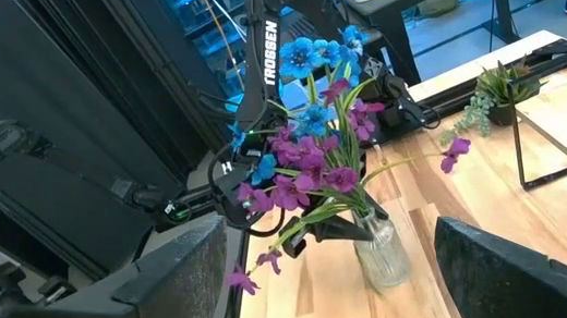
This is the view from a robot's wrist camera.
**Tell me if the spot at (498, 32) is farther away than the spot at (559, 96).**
Yes

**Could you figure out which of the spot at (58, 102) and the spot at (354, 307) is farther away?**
The spot at (58, 102) is further away.

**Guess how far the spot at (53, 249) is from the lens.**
The camera is 2.24 meters from the spot at (53, 249).

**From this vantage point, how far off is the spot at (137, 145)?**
The camera is 2.66 meters from the spot at (137, 145).

